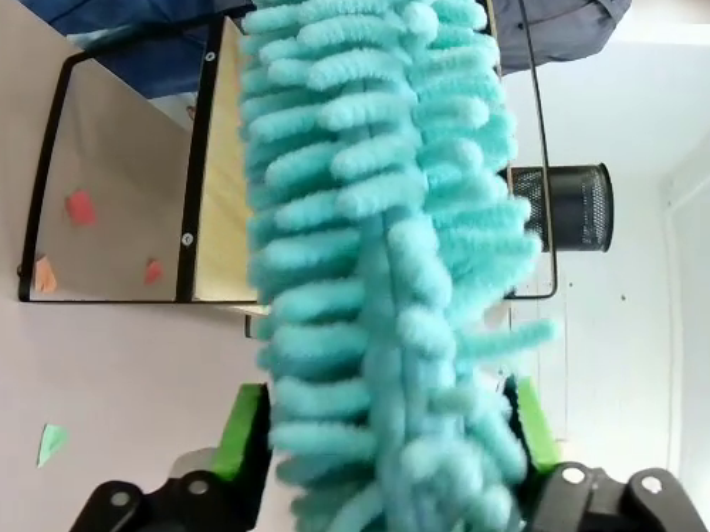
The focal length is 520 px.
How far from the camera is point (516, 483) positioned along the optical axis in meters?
0.102

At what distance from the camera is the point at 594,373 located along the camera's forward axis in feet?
10.234

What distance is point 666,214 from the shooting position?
3.193m

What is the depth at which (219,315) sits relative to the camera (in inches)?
25.15

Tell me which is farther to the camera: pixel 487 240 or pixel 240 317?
pixel 240 317

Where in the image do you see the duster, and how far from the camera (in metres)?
(381, 236), 0.101 metres

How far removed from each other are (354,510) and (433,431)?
0.023 meters

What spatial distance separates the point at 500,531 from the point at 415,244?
0.198ft

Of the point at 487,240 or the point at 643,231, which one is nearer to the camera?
the point at 487,240

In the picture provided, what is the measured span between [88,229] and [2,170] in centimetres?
10.8

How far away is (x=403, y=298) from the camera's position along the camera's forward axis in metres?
0.098

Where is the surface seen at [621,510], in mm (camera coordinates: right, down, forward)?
(56, 51, 89)

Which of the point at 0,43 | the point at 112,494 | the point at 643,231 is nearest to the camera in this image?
the point at 112,494

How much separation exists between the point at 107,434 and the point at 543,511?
0.432 metres

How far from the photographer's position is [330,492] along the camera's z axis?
100mm

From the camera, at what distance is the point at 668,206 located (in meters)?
3.200

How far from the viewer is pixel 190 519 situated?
0.089 m

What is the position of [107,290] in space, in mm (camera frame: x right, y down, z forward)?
(-225, 23, 430)
